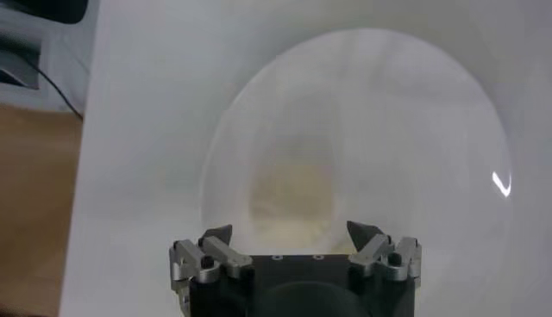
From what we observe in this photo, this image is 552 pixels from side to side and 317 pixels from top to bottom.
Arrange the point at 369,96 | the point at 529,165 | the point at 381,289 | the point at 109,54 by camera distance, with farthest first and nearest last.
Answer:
the point at 529,165
the point at 369,96
the point at 109,54
the point at 381,289

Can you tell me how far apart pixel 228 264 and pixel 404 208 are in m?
0.213

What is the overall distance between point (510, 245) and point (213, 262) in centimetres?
34.9

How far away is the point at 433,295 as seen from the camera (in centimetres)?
30.9

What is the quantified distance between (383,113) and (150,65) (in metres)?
0.219

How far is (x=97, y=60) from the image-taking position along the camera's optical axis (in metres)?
0.238

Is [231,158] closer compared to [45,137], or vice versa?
[231,158]

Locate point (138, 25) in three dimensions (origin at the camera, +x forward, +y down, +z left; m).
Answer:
(0.242, -0.116, 0.120)

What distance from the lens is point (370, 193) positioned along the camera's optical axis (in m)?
0.288

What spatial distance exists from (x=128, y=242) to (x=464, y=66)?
372 mm

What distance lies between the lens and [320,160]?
275mm

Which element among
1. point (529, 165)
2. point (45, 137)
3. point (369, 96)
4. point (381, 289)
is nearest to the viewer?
point (381, 289)

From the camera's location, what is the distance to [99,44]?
0.238 meters

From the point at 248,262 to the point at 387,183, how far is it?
0.622 feet

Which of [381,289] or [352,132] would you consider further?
[352,132]

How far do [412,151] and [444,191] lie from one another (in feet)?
0.188

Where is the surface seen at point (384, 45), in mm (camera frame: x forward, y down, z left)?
(260, -107, -96)

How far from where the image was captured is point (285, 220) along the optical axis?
0.274 metres

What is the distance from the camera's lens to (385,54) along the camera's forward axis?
26.3 cm

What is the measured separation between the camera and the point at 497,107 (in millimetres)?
307

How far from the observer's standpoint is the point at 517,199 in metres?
0.321

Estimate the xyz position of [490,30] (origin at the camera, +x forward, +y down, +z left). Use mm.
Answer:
(297, -138, -221)

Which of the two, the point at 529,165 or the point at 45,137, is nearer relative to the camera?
the point at 529,165
